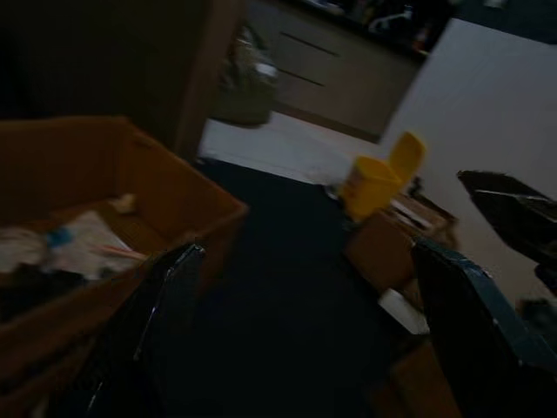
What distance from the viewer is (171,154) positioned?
612 mm

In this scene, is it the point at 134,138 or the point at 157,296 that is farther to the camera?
the point at 134,138

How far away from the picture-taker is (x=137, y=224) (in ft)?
2.172

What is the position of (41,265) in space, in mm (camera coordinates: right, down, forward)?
(-318, 77, 461)

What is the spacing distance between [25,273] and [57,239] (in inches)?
3.96

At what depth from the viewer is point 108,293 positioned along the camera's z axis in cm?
35.7

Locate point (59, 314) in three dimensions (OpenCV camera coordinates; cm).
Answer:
(-20.1, 9.7, 31.6)

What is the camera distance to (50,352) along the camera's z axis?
0.344 meters

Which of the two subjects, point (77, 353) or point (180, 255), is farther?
point (77, 353)

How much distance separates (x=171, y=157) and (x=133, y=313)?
56.9 cm

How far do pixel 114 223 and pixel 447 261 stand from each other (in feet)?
2.122

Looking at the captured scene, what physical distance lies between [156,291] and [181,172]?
1.806ft

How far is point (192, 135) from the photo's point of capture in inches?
30.97

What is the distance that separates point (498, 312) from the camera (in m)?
0.072

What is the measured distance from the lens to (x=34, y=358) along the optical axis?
329mm

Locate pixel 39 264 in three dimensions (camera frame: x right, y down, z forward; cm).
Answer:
(-31.8, 7.5, 45.8)

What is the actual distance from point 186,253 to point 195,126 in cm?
72.5

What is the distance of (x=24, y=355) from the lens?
317 millimetres

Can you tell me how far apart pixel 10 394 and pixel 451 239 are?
128.8 cm

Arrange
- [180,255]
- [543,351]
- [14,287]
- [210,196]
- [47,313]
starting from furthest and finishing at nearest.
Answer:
[210,196] > [14,287] > [47,313] > [180,255] > [543,351]

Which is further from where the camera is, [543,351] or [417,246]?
[417,246]

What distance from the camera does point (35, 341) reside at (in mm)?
315

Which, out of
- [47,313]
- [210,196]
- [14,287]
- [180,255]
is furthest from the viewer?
[210,196]
